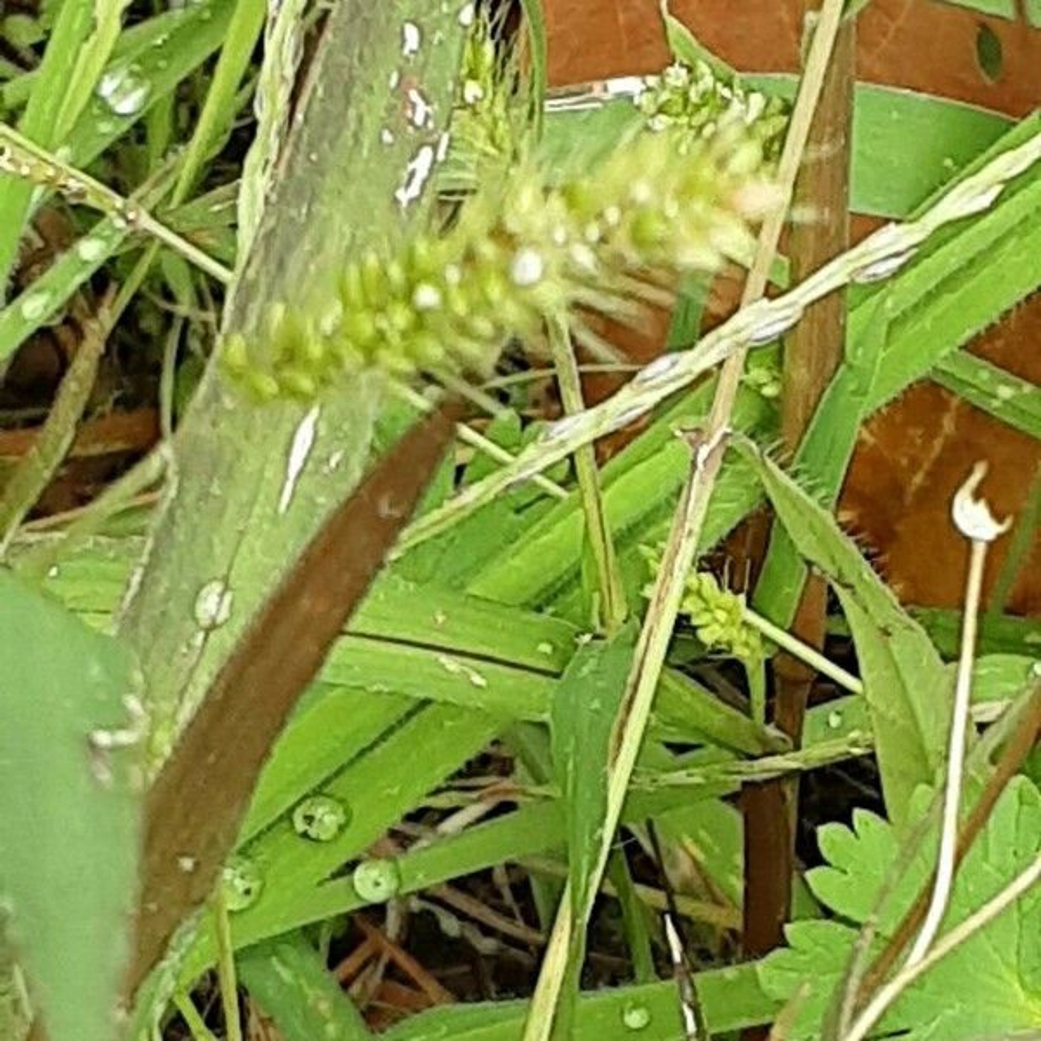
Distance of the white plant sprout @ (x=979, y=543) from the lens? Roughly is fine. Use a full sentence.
By my estimate, the white plant sprout @ (x=979, y=543) is 28 cm from the camera.

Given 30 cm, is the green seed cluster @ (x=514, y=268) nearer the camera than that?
yes

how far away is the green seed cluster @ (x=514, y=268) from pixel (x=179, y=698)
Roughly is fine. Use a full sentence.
Measured point to point, pixel (x=179, y=698) and the green seed cluster @ (x=514, y=268) are 6 cm apart.

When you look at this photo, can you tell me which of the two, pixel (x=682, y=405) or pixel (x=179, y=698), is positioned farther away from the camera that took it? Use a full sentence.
Of the pair pixel (x=682, y=405) and pixel (x=179, y=698), the one farther out is pixel (x=682, y=405).

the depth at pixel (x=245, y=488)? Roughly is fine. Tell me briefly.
The image puts pixel (x=245, y=488) at a depth of 25 cm.

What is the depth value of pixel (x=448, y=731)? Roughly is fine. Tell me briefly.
The z-distance from the camera to pixel (x=448, y=731) is 39 cm.

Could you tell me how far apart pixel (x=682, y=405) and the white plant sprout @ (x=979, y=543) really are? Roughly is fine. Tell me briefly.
Straight-line distance, pixel (x=682, y=405) to the white plant sprout @ (x=979, y=543): 13 cm.

